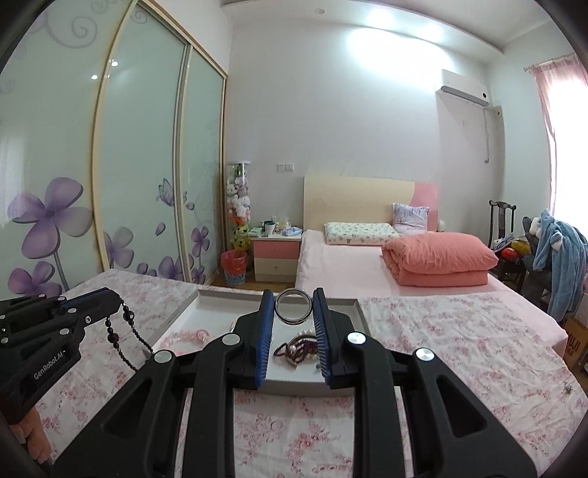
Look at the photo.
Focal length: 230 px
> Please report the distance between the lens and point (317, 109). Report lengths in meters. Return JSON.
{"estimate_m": 2.089}
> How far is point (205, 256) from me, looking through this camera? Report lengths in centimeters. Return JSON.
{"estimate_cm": 203.1}
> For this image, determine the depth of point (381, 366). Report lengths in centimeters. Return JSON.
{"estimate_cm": 6.1}
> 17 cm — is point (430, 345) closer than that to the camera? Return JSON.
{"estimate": false}
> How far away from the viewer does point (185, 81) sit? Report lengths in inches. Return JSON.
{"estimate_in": 51.3}
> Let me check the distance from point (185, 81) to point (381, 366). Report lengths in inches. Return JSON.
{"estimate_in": 77.9}
